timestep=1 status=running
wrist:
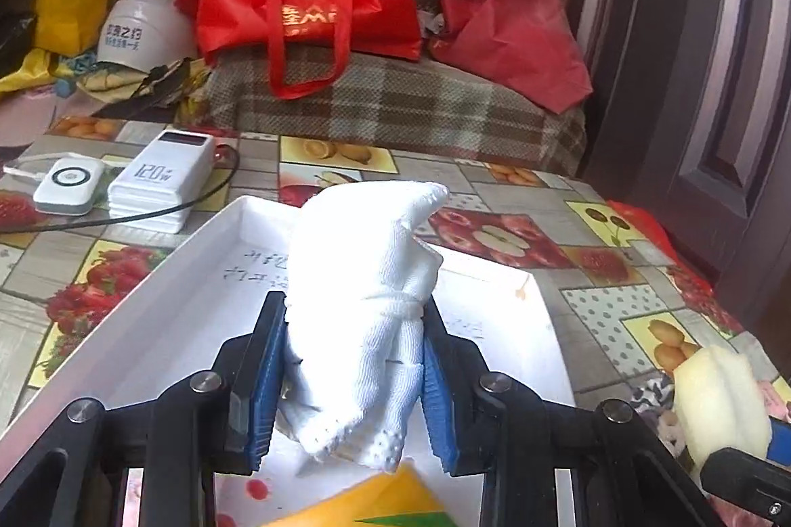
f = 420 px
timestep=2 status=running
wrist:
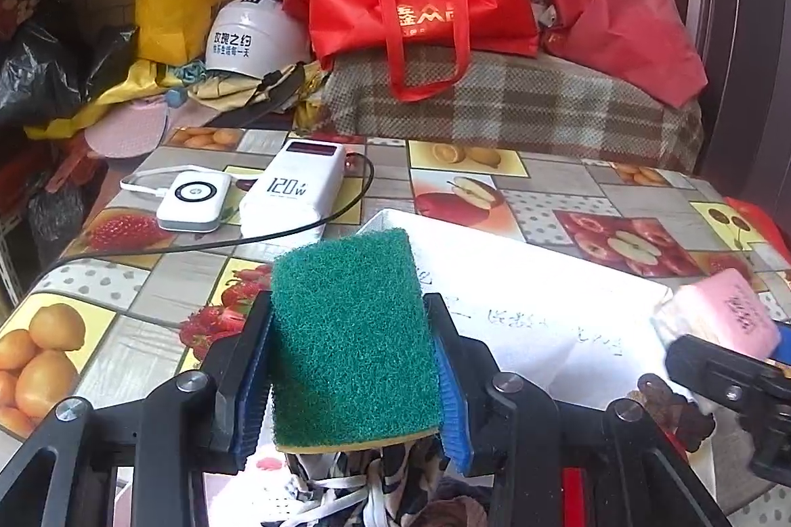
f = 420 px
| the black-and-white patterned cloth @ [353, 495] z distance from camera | 9.7 centimeters. |
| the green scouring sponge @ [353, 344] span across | 3.8 centimeters. |
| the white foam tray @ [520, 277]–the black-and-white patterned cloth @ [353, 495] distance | 23.4 centimeters. |
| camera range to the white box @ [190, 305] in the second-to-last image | 25.8 centimeters. |
